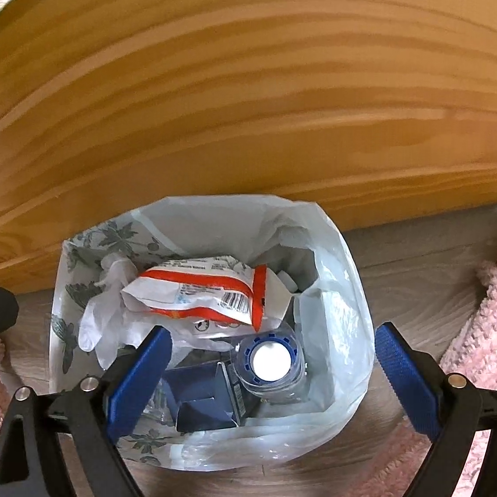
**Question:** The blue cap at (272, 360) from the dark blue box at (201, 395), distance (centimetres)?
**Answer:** 7.6 cm

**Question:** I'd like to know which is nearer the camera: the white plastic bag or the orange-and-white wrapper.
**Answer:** The white plastic bag

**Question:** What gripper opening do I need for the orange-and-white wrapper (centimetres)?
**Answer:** 5.9 cm

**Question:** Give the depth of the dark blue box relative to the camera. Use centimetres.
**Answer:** 19.8 cm

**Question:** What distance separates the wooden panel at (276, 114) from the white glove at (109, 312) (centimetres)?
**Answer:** 22.7 cm

